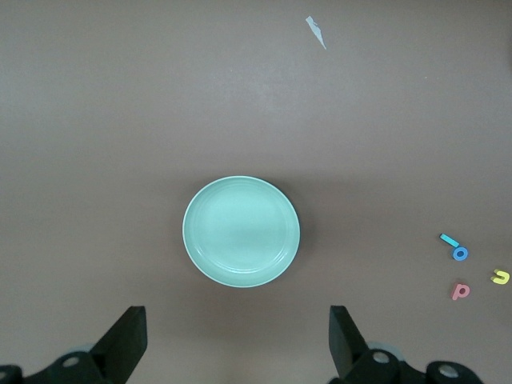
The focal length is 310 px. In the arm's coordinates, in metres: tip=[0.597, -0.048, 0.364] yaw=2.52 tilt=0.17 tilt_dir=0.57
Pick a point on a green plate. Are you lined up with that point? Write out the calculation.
Green plate: at (241, 223)
Going straight down, the gripper lands at: (265, 181)
Error right in the image ≈ -0.044 m
Error up in the image ≈ -0.078 m
Image right, in the arm's axes = (cos(yaw), sin(yaw)) = (cos(2.52), sin(2.52)) = (-0.813, 0.582)
Image up, in the arm's axes = (-sin(yaw), cos(yaw)) = (-0.582, -0.813)
Move = error right × image right + error up × image up = -0.044 × (-0.813, 0.582) + (-0.078) × (-0.582, -0.813) = (0.081, 0.038) m
New position = tip + move = (0.597, -0.048) + (0.081, 0.038) = (0.678, -0.010) m
Length of the move = √(0.081² + 0.038²) = 0.089 m
Lined up (within 0.02 m)? 0.089 ≥ 0.02, so no
